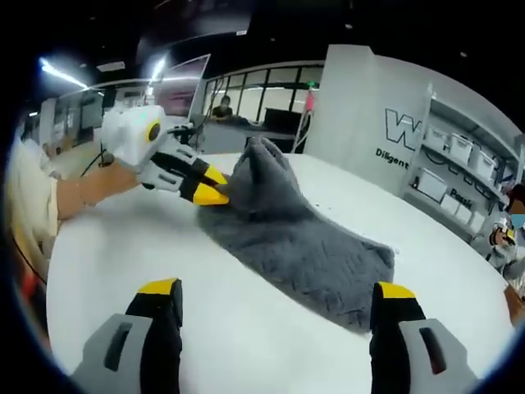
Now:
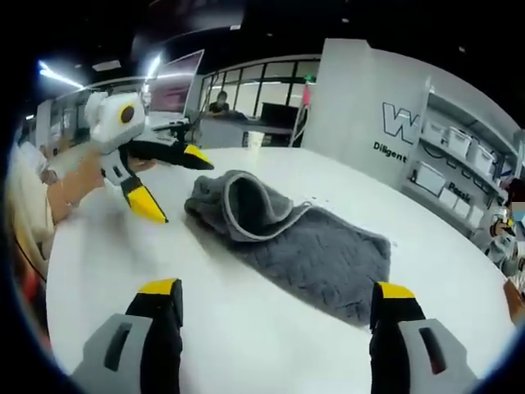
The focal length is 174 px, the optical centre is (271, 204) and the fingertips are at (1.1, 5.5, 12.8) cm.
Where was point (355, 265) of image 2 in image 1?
[359, 273]
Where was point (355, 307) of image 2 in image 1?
[357, 314]
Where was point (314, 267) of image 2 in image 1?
[318, 273]
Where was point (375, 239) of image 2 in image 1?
[379, 248]
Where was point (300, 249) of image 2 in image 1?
[305, 255]
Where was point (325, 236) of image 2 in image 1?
[330, 244]
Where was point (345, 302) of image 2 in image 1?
[347, 309]
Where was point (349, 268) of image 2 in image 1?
[352, 276]
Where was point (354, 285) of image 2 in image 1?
[357, 292]
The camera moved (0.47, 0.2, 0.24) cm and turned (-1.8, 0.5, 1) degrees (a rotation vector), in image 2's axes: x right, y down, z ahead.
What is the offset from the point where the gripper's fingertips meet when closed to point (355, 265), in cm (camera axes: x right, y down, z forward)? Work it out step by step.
Same point in image 1: (359, 273)
Lens distortion: too large to triangulate
Depth by eye ≈ 20.8 cm
Right of the camera ≈ 11.5 cm
Down from the camera ≈ 8.4 cm
Offset = (right, down, depth) − fingertips = (11.5, 8.4, 20.8) − (1.1, 5.5, 12.8) = (10.4, 2.9, 8.0) cm
Would the fingertips close on that exact spot? no
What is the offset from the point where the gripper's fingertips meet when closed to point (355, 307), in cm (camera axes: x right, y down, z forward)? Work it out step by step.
Same point in image 1: (357, 314)
Lens distortion: too large to triangulate
Depth by eye ≈ 15.1 cm
Right of the camera ≈ 9.3 cm
Down from the camera ≈ 11.4 cm
Offset = (right, down, depth) − fingertips = (9.3, 11.4, 15.1) − (1.1, 5.5, 12.8) = (8.2, 5.9, 2.3) cm
Would the fingertips close on that exact spot? no
